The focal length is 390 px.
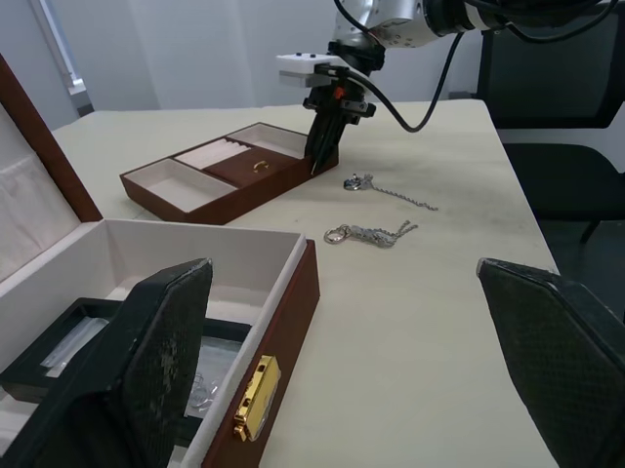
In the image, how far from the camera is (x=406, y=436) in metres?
0.187

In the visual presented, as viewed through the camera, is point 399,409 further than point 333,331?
No

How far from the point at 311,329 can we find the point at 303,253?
5.3 cm

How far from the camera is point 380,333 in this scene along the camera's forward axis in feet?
0.800

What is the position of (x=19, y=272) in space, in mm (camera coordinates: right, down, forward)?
(-191, 26, 246)

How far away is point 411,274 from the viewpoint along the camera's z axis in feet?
0.951

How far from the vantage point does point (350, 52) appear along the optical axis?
0.391 metres

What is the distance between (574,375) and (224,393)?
0.408 ft

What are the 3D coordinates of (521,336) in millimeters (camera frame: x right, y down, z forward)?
(44, 22, 81)

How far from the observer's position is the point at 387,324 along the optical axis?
0.250 metres

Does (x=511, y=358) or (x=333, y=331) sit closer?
(x=511, y=358)

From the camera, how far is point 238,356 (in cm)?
16.6

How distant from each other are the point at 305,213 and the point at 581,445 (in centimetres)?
32.7

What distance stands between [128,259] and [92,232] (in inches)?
1.32

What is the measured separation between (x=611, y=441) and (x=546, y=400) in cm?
1.4

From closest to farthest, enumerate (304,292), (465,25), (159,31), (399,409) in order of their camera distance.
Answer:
(399,409)
(304,292)
(465,25)
(159,31)

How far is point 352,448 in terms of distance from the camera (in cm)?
18.6

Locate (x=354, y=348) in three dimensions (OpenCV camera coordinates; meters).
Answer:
(0.025, 0.072, 0.237)

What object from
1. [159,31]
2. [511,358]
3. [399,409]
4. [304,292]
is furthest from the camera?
[159,31]

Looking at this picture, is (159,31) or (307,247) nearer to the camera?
(307,247)

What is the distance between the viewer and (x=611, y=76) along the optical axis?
0.946 metres

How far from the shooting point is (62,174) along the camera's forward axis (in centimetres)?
27.8

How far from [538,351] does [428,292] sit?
0.202 meters
